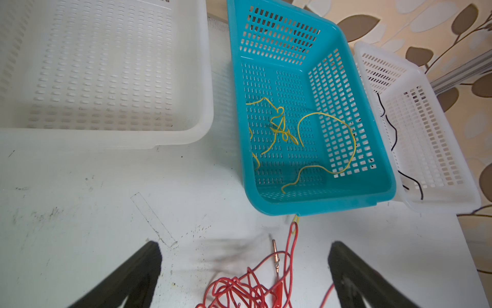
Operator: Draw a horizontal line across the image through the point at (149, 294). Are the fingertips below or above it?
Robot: above
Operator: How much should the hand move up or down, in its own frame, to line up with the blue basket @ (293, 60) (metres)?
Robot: up 0.090 m
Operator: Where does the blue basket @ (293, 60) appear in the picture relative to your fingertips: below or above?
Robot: above
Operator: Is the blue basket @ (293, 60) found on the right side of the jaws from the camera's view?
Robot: yes
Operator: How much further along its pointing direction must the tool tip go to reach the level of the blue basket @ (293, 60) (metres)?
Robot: about 0.400 m
